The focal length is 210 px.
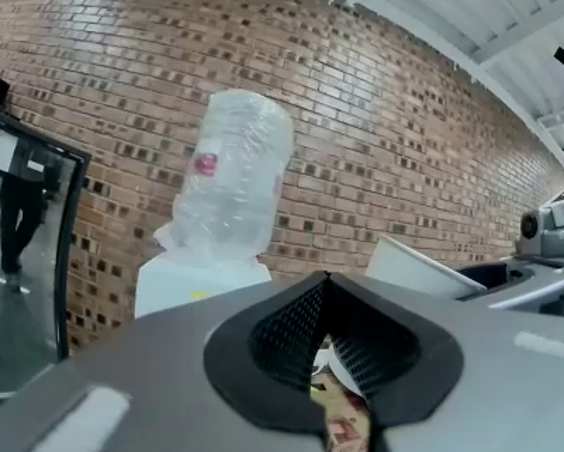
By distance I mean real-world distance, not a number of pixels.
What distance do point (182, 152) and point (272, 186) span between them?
477mm

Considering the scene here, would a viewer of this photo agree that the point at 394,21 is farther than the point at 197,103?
Yes

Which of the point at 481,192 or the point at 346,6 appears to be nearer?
the point at 346,6

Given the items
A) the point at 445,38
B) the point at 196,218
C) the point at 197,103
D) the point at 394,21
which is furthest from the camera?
the point at 445,38

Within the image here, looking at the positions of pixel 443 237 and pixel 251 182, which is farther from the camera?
pixel 443 237

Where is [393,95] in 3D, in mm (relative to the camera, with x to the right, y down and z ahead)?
(597, -704, 902)

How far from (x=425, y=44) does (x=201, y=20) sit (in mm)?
1481

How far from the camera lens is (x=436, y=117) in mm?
963

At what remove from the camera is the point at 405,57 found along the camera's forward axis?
2.944ft

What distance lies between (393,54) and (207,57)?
3.489 ft

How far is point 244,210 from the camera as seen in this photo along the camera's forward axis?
19.51 inches

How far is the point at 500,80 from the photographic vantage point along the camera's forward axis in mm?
1140

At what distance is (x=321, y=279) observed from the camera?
109mm

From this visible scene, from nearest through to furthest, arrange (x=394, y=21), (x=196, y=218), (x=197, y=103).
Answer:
(x=196, y=218) < (x=197, y=103) < (x=394, y=21)

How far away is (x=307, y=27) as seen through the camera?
2.599 feet

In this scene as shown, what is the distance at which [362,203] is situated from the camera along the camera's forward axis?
3.004 ft

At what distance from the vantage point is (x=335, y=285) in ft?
0.343

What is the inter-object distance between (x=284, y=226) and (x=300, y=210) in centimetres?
8.9

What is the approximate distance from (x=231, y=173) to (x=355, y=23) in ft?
4.025

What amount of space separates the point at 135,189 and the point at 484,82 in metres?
2.600

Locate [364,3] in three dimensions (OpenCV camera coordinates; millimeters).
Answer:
(481, -1421, 821)

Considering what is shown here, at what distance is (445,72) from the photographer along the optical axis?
0.960m

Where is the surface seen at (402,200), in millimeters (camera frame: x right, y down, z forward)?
(606, -109, 953)
